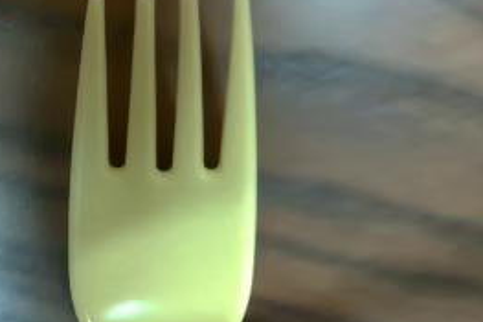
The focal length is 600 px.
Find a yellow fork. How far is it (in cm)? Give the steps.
Position in the image: (160, 223)
Endpoints: (70, 253), (252, 253)
Apparent size = 252 - 70 = 182 px
Actual size ≈ 2.5 cm
Distance from the camera = focal length · actual size / apparent size = 600 · 2.5 / 182 = 8.2 cm
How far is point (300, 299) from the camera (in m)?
0.09
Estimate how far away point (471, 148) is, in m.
0.08
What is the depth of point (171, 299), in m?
0.08
